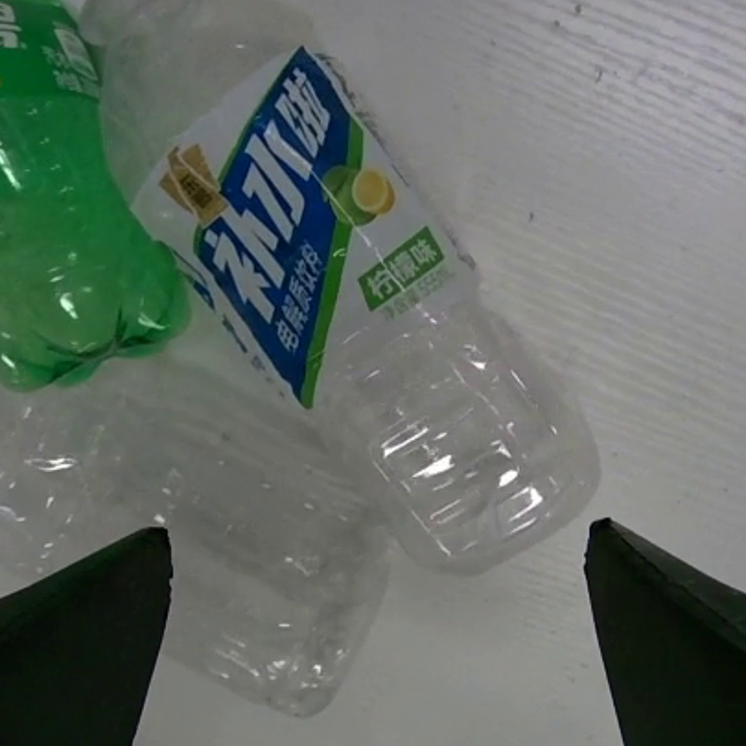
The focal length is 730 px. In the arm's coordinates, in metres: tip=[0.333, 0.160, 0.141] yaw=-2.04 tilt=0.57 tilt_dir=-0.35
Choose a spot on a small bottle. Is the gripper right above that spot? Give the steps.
Small bottle: pixel (41, 477)
Going straight down, the gripper lands at: (398, 458)
Offset right in the image: about -0.142 m
Offset up in the image: about -0.031 m
Image right, in the arm's axes = (cos(yaw), sin(yaw)) = (cos(-2.04), sin(-2.04)) = (-0.452, -0.892)
Image up, in the arm's axes = (-sin(yaw), cos(yaw)) = (0.892, -0.452)
Move = offset right * image right + offset up * image up = -0.142 * (-0.452, -0.892) + (-0.031) * (0.892, -0.452) = (0.037, 0.141) m
Target = tip + move = (0.333, 0.160) + (0.037, 0.141) = (0.370, 0.301) m
Distance to move = sqrt(0.037^2 + 0.141^2) = 0.146 m
Lined up (within 0.02 m)? 0.146 >= 0.02, so no
